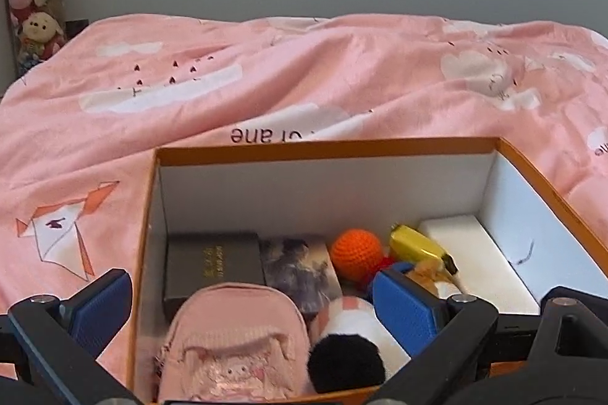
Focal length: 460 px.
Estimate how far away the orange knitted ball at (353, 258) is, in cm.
35.8
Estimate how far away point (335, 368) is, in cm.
21.0
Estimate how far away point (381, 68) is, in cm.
59.5
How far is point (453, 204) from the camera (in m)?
0.40
